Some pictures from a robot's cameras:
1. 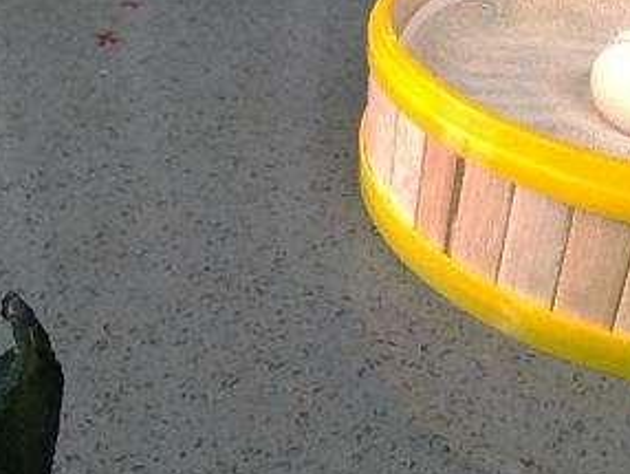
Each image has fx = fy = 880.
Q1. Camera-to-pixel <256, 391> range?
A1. 24.3 cm

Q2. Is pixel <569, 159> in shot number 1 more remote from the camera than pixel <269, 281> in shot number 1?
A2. No

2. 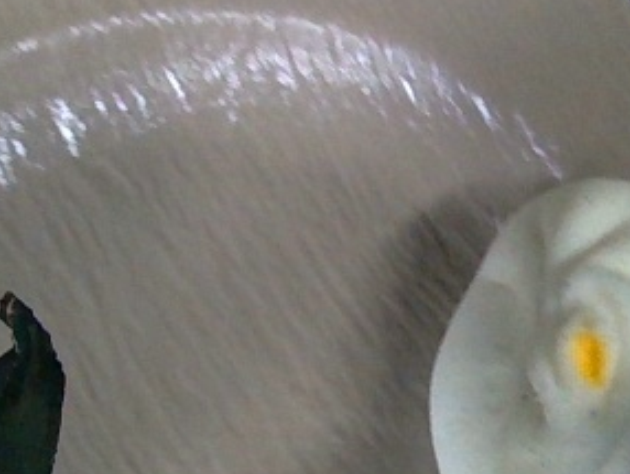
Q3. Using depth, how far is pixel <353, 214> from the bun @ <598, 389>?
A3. 5.7 cm

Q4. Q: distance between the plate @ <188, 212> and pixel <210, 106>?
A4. 2.1 cm

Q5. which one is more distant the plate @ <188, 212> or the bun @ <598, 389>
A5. The plate

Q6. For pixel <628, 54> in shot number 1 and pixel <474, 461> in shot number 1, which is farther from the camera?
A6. Pixel <628, 54> in shot number 1

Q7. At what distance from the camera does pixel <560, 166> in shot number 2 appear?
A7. 15.8 cm

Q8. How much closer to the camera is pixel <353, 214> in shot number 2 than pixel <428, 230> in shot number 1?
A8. 11.1 cm

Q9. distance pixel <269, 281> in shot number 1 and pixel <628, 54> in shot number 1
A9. 14.9 cm

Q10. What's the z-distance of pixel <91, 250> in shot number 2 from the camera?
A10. 15.8 cm

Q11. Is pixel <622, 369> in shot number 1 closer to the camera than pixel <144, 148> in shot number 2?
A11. No

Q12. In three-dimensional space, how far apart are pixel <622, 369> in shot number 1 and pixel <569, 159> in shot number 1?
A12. 6.5 cm

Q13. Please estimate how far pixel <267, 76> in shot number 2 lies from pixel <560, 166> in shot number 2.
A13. 5.7 cm

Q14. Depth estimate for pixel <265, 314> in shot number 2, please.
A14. 15.5 cm

